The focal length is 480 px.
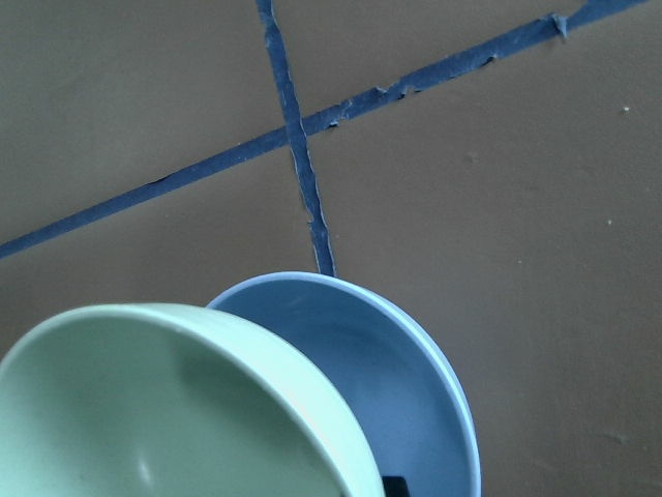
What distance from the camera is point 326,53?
237mm

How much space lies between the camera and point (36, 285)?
0.34 meters

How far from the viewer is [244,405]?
16.5 cm

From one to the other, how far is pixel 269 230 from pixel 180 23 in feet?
0.44

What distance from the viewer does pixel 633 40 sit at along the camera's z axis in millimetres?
181

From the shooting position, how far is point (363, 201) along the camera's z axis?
229 millimetres

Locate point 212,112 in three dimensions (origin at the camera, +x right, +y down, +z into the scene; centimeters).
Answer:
(-6.7, -7.5, 26.7)

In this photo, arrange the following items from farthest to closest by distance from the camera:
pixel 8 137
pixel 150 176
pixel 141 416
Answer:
1. pixel 8 137
2. pixel 150 176
3. pixel 141 416

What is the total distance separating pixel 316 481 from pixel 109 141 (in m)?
0.24

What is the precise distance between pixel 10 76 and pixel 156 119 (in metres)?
0.15

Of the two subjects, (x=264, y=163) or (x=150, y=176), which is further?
(x=150, y=176)

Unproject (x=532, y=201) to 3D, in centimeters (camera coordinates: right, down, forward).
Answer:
(8.3, -1.9, 19.7)

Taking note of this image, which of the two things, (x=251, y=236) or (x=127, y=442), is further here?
(x=251, y=236)

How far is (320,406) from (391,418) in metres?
0.08

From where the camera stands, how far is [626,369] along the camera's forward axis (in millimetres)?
184

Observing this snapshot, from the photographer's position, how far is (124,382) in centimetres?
17.0

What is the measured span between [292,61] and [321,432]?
0.610ft

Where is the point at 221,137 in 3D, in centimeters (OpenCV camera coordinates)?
(-6.1, -6.1, 26.5)

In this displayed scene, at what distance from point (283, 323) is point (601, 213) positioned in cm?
14.0

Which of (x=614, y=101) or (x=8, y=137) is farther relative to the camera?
(x=8, y=137)

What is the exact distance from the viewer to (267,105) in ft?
0.83

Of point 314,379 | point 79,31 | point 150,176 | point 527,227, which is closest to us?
point 314,379

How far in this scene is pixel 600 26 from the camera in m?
0.18
